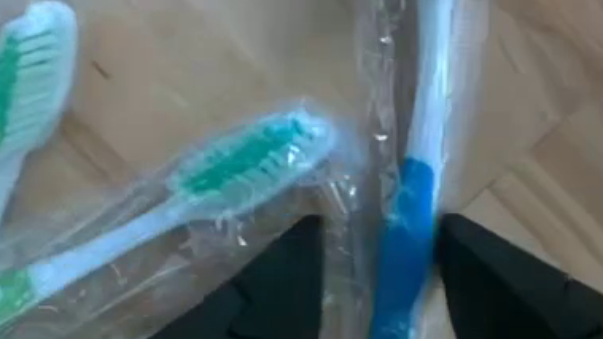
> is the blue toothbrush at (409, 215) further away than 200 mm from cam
No
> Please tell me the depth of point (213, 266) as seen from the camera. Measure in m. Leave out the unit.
0.105
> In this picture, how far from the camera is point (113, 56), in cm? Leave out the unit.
10.5
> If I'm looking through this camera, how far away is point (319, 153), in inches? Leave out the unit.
3.7
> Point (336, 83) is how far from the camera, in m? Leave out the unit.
0.099
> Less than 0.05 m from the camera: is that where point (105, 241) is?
No
